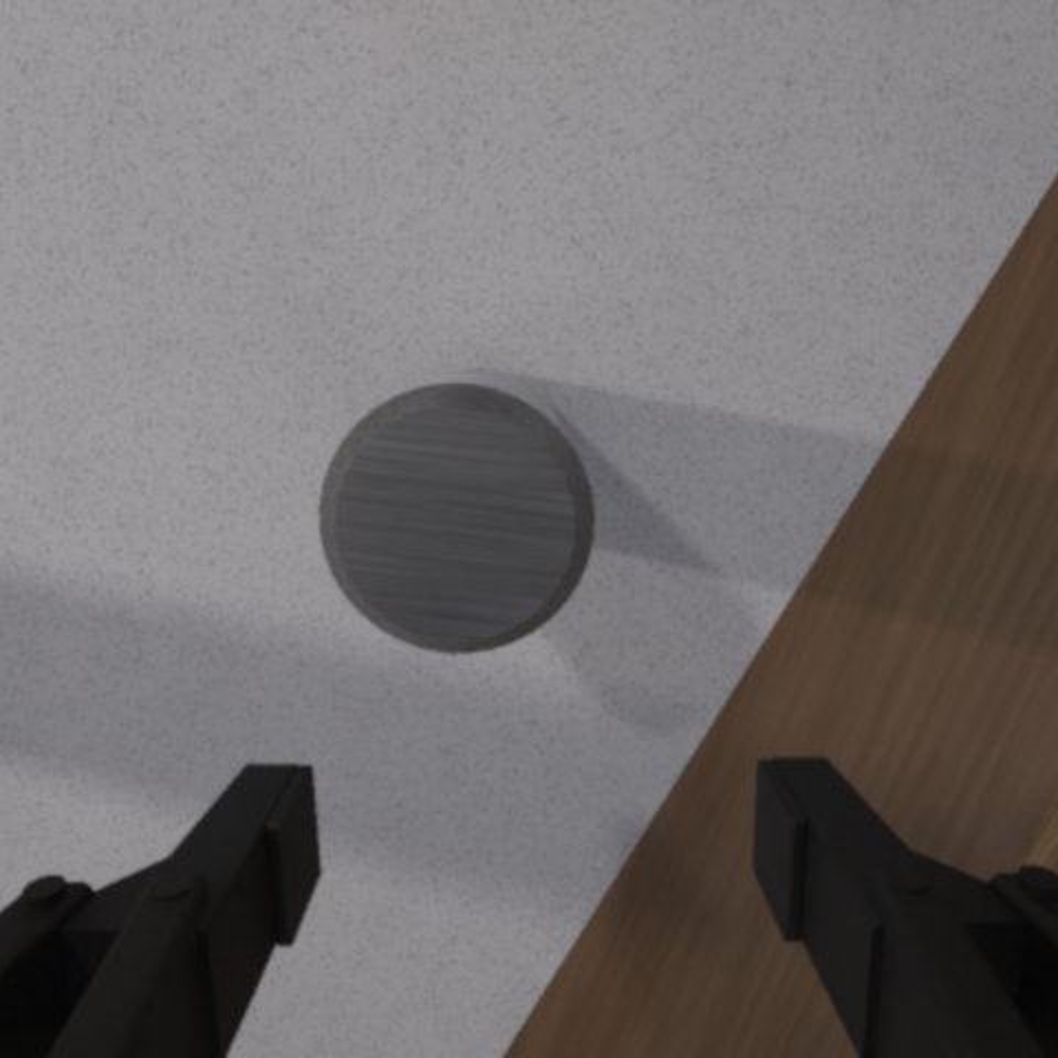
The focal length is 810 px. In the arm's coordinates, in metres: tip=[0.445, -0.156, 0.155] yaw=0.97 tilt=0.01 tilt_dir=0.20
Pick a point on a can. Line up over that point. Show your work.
Can: pixel (459, 514)
Where the gripper would land: (526, 560)
Gap right in the picture ~ -0.013 m
Gap up in the picture ~ 0.043 m
Picture right, in the arm's axes = (cos(yaw), sin(yaw)) = (cos(0.97), sin(0.97)) = (0.565, 0.825)
Picture up, in the arm's axes = (-sin(yaw), cos(yaw)) = (-0.825, 0.565)
Move = gap right * picture right + gap up * picture up = -0.013 * (0.565, 0.825) + 0.043 * (-0.825, 0.565) = (-0.043, 0.014) m
Target = tip + move = (0.445, -0.156) + (-0.043, 0.014) = (0.402, -0.142) m
Distance to move = sqrt((-0.043)**2 + 0.014**2) = 0.045 m
Lined up to begin with (within 0.02 m)? 0.045 >= 0.02, so no
